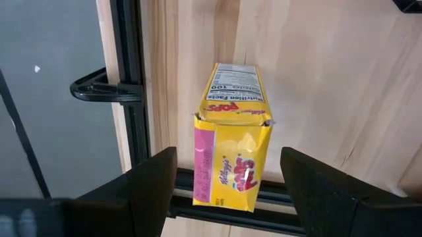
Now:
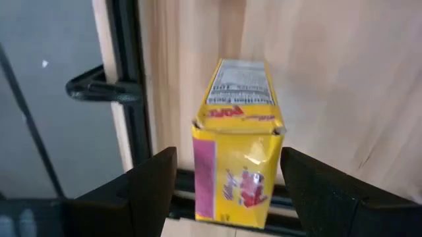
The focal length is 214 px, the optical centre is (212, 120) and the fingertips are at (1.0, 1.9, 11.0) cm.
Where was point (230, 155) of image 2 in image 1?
[227, 143]
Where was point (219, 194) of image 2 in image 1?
[216, 179]
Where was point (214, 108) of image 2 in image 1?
[213, 104]
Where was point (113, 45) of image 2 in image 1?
[116, 48]
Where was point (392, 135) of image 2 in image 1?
[371, 133]
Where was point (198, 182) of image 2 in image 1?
[197, 168]
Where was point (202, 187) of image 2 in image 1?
[200, 173]
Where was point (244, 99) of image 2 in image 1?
[239, 97]
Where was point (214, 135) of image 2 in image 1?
[213, 126]
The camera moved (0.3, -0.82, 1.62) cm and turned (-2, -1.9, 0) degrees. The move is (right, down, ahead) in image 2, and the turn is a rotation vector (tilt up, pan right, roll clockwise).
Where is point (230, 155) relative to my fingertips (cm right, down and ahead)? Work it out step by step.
In image 1: (227, 143)
Lens distortion: small
Without the rotation = (227, 143) rotated by (2, 1.9, 0) degrees = (234, 136)
Parallax in y = 136 - 155 = -19 px
Pixels from centre = 136 - 120 = 16 px
Depth = (focal length * move down - pixels from centre * move ahead) / parallax = (214 * (-0.82) - 16 * 1.62) / (-19) = (-175.48 - 25.92) / (-19) = -201.4 / (-19) = 10.6 cm
Right of the camera = (x - centre x) * depth / focal length = (230 - 212) * 10.6 / 214 = 0.9 cm
Down from the camera = (y - centre y) * depth / focal length = (155 - 120) * 10.6 / 214 = 1.7 cm
From the fingertips = (right, down, depth) - fingertips = (0.9, 1.7, 10.6) - (1.0, 1.9, 11.0) = (-0.1, -0.2, -0.4) cm
Between the fingers? yes
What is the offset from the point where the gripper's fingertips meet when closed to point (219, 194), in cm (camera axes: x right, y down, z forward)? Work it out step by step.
In image 1: (216, 179)
Lens distortion: small
Without the rotation = (216, 179) rotated by (2, 1.9, 0) degrees = (223, 171)
Parallax in y = 171 - 194 = -23 px
Pixels from centre = 171 - 120 = 51 px
Depth = (focal length * move down - pixels from centre * move ahead) / parallax = (214 * (-0.82) - 51 * 1.62) / (-23) = (-175.48 - 82.62) / (-23) = -258.1 / (-23) = 11.2 cm
Right of the camera = (x - centre x) * depth / focal length = (219 - 212) * 11.2 / 214 = 0.4 cm
Down from the camera = (y - centre y) * depth / focal length = (194 - 120) * 11.2 / 214 = 3.9 cm
From the fingertips = (right, down, depth) - fingertips = (0.4, 3.9, 11.2) - (1.0, 1.9, 11.0) = (-0.6, 2.0, 0.2) cm
Between the fingers? no
